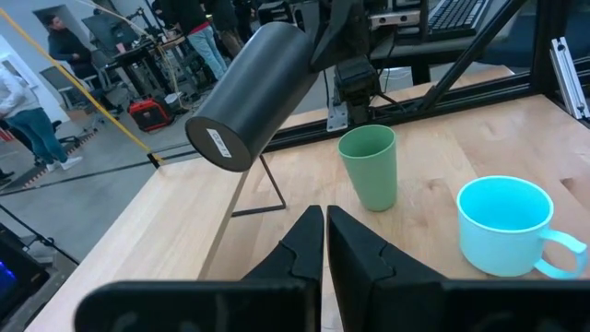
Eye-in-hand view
### Estimate the depth separation of pixel (557, 142) relative to pixel (518, 257).
Approx. 0.172 metres.

### Roughly how far is pixel (162, 139) from pixel (187, 303) in the actual scene?
Approx. 3.947 metres.

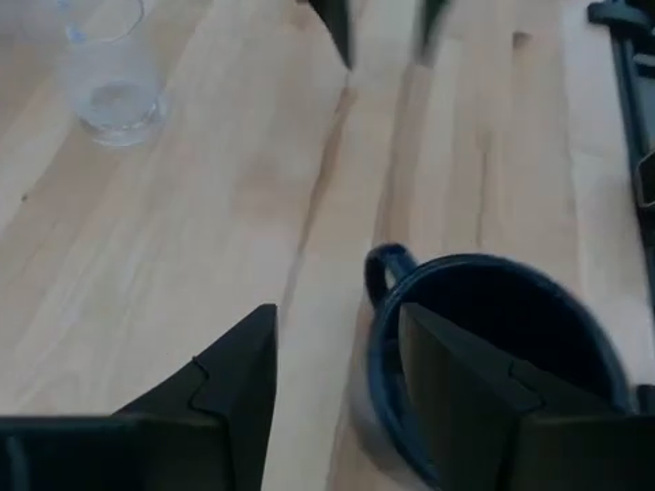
### Estimate the depth separation of pixel (633, 261) relative to pixel (109, 303).
Approx. 0.059 metres.

### Roughly how far is pixel (335, 386) from pixel (485, 93) in the actual scene?
Approx. 0.281 metres.

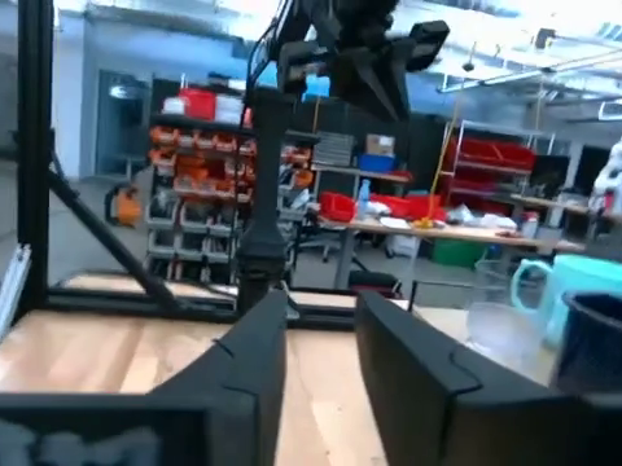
### Estimate the depth separation of pixel (416, 101) relative to pixel (211, 214).
Approx. 2.634 metres.

### Roughly how far is pixel (245, 158) from pixel (176, 291) in the actual scene?
Approx. 1.575 metres.

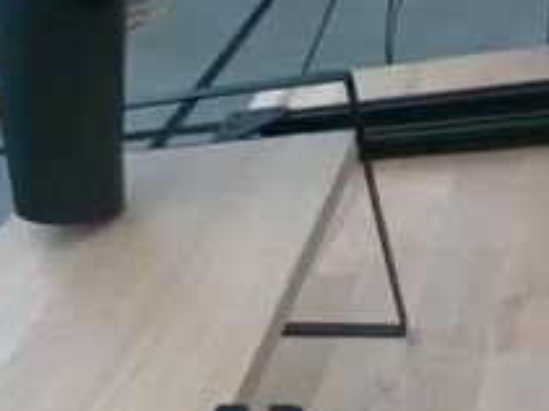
### Estimate the depth separation of pixel (511, 175) relative to pixel (191, 193).
Approx. 0.207 metres.

### Roughly how far is pixel (355, 240) from pixel (191, 193) in the actual scene?
Approx. 0.217 metres.

